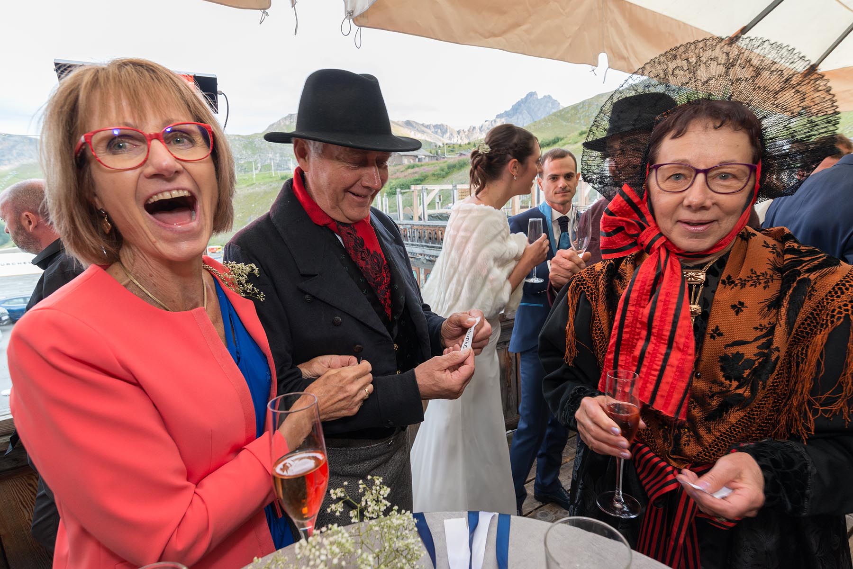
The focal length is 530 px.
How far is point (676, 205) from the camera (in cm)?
95.4
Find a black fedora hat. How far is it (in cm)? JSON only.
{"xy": [344, 113], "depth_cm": 107.5}
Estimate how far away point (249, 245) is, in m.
1.053
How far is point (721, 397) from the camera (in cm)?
94.4
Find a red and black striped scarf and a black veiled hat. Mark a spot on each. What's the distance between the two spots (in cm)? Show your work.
Red and black striped scarf: at (652, 303), depth ≈ 98.6 cm
Black veiled hat: at (724, 78), depth ≈ 96.5 cm
Difference across the image ≈ 42.7 cm
Depth difference = 98.6 - 96.5 = 2.1 cm
Distance = √(difference across the image² + depth difference²) = √(42.7² + 2.1²) = 42.8 cm
